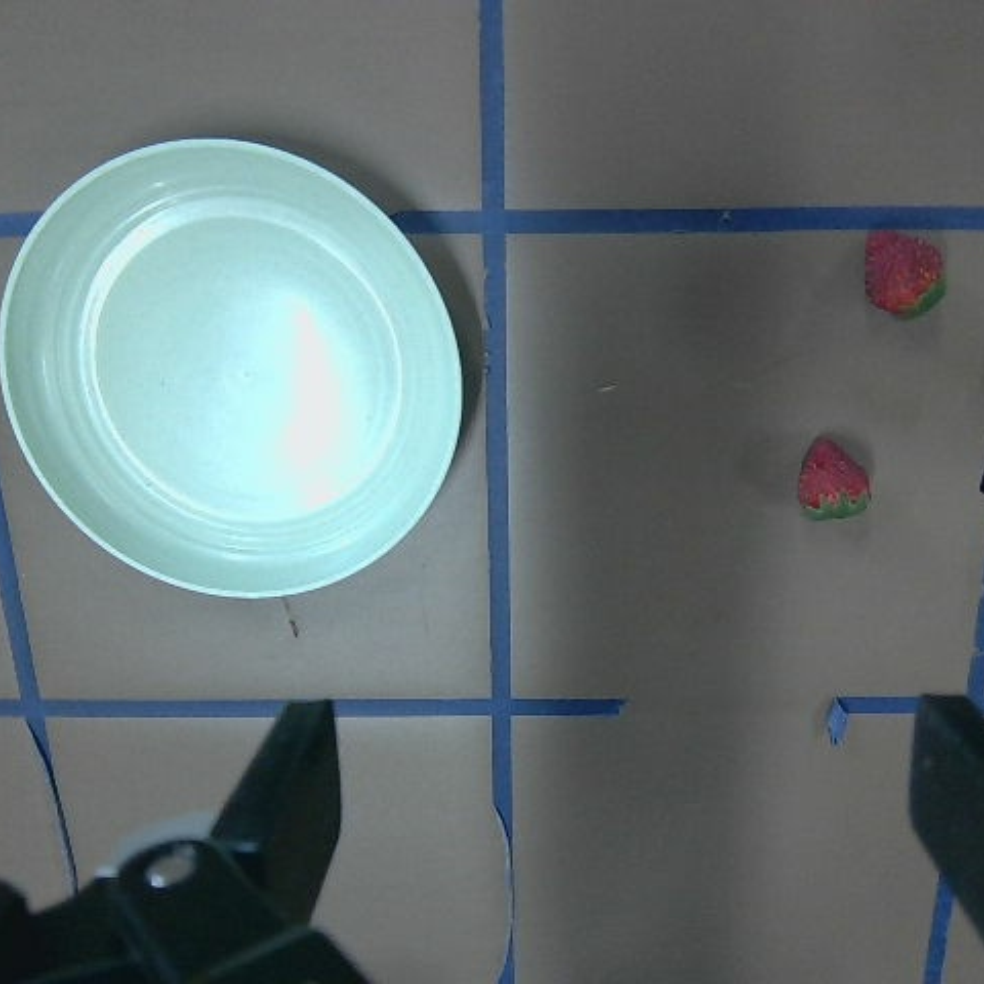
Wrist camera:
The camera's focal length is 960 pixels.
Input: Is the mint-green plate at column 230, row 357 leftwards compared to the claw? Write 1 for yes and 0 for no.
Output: 1
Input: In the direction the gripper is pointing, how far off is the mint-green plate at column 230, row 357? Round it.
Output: I'd say 28 cm.
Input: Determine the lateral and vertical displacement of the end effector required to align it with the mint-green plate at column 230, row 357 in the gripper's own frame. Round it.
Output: Go 16 cm to the left and 4 cm up.
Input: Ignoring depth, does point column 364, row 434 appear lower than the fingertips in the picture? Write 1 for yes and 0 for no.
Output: 0.
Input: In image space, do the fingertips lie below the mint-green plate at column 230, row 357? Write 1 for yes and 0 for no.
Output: 1.
